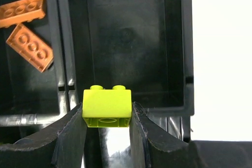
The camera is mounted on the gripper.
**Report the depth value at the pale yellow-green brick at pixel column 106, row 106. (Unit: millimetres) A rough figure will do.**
118 millimeters

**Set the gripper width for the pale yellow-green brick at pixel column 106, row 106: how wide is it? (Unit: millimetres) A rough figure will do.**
31 millimeters

